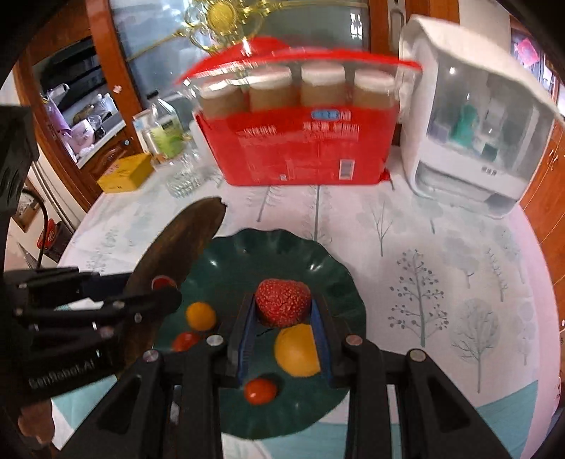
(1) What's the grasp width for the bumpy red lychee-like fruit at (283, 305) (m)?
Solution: 0.029
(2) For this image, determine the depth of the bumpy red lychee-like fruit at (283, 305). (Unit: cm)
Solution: 10.6
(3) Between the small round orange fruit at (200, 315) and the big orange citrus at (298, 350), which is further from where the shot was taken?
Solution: small round orange fruit
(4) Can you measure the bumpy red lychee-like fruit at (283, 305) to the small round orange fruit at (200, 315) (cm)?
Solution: 14.3
